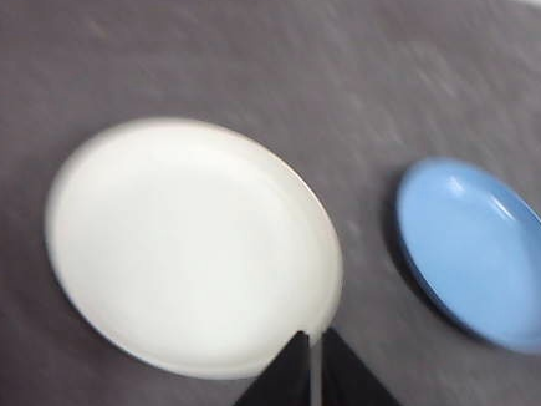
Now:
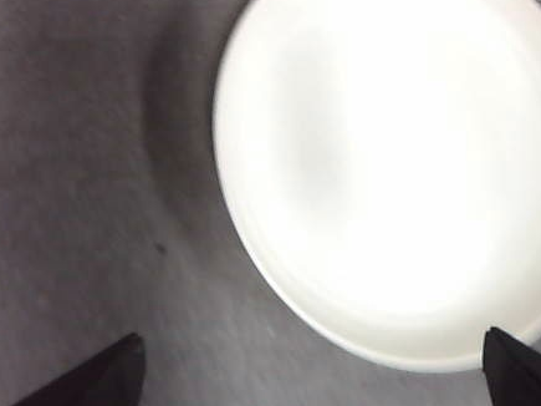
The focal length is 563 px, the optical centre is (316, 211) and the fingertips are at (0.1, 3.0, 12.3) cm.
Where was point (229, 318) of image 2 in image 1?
[52, 360]
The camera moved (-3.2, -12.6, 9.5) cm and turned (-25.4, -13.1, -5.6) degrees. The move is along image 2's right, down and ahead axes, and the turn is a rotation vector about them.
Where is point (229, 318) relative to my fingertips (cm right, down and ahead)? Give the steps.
Same point in image 1: (52, 360)
Lens distortion: small
With the camera's turn undone = (52, 360) rotated by (25.4, 13.1, 5.6) degrees = (199, 85)
Disparity in y = 85 - 318 = -233 px
Pixels from centre = 85 - 211 = -126 px
Depth = (focal length * move down - pixels from centre * move ahead) / disparity = (563 * (-12.6) - (-126) * 9.5) / (-233) = (-7093.8 - (-1197)) / (-233) = -5896.8 / (-233) = 25.3 cm
Right of the camera = (x - centre x) * depth / focal length = (229 - 316) * 25.3 / 563 = -3.9 cm
Down from the camera = (y - centre y) * depth / focal length = (318 - 211) * 25.3 / 563 = 4.8 cm
From the fingertips = (right, down, depth) - fingertips = (-3.9, 4.8, 25.3) - (0.1, 3.0, 12.3) = (-4.0, 1.8, 13.0) cm
Between the fingers? no
